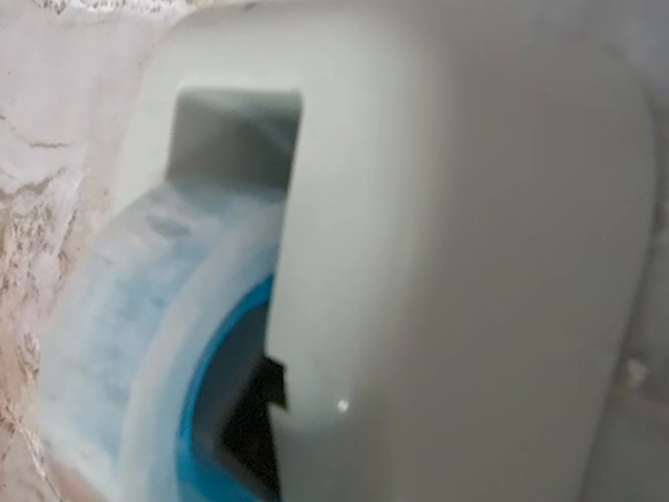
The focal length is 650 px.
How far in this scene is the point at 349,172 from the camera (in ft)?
0.22

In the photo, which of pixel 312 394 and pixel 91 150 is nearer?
pixel 312 394

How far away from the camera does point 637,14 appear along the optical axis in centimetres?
10.0

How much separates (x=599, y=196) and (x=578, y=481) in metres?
0.04

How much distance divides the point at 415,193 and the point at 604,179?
0.03 m

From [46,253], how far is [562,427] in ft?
0.55

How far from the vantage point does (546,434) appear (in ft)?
0.30

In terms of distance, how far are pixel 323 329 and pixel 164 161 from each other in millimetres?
33

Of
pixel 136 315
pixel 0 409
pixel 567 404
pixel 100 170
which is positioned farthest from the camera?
pixel 0 409

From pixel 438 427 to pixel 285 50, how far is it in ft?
0.13

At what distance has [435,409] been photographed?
0.07 meters

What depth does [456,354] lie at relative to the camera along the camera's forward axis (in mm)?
73

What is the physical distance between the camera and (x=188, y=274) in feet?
0.22

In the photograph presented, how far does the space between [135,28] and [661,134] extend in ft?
0.43

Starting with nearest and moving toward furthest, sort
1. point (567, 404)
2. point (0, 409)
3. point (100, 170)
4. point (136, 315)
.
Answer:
point (136, 315) < point (567, 404) < point (100, 170) < point (0, 409)

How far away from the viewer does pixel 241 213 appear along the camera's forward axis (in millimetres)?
73

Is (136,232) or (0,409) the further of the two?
(0,409)

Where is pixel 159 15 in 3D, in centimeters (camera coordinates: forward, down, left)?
(16.7, -5.8, 4.7)

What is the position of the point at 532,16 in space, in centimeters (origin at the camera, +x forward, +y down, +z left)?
(10.8, -3.3, -2.8)

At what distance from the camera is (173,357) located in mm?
65

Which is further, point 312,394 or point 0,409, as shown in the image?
point 0,409

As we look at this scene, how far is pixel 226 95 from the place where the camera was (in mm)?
79

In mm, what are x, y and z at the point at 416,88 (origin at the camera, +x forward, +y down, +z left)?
(66, -14, -7)
